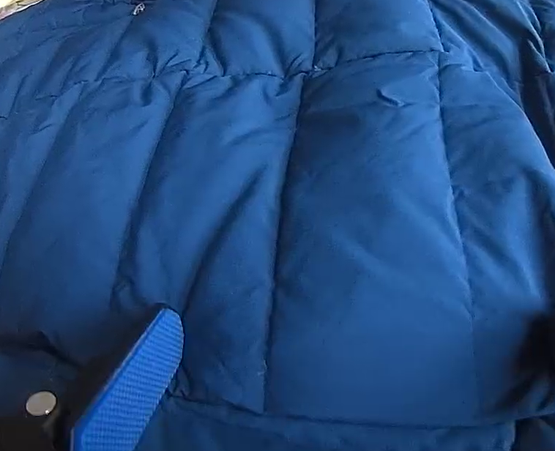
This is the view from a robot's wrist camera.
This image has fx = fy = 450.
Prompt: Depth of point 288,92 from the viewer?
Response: 5.7 in

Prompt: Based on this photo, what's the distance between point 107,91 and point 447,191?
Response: 5.1 in

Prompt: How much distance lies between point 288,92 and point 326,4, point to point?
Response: 1.9 in

